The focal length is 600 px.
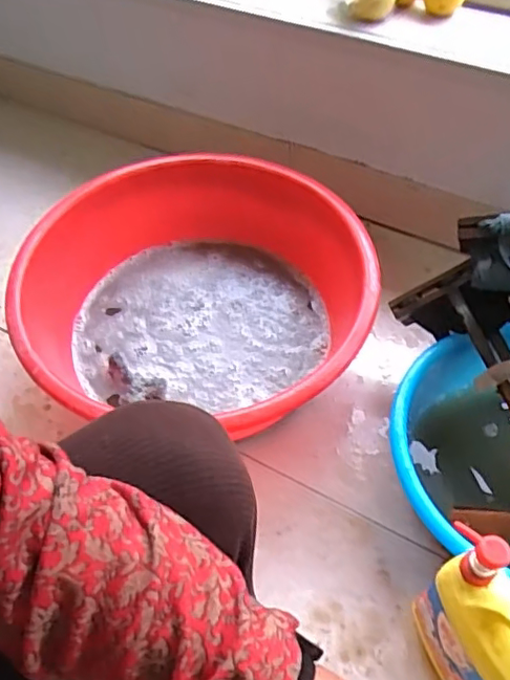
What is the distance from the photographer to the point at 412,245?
1195 mm

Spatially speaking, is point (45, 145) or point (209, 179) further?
point (45, 145)

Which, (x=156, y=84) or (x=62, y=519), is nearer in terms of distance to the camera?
(x=62, y=519)

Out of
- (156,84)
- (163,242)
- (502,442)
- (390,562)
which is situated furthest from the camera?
(156,84)

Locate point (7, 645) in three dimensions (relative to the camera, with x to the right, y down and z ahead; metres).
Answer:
(-0.132, 0.164, 0.312)

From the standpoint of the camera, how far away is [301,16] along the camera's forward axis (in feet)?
3.456

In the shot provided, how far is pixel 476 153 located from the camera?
102.7 cm

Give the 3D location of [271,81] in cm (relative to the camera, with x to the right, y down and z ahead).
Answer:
(3.0, -49.4, 116.9)

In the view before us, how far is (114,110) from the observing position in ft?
4.523

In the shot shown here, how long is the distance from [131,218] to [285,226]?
0.276 metres

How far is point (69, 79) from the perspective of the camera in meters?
1.345

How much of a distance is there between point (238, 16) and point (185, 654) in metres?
0.997

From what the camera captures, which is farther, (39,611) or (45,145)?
(45,145)

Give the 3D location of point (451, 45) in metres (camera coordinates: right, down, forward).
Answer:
(0.303, -0.456, 0.966)

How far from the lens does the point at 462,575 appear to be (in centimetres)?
60.9

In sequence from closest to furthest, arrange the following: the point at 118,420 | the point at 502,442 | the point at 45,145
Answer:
1. the point at 118,420
2. the point at 502,442
3. the point at 45,145

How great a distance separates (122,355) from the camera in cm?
98.7

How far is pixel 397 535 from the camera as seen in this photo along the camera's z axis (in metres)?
0.833

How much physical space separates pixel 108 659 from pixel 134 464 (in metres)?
0.110

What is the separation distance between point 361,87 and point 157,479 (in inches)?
36.09

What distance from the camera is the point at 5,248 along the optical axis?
1215mm

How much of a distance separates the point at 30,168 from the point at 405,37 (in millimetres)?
807

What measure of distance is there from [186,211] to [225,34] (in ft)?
1.025
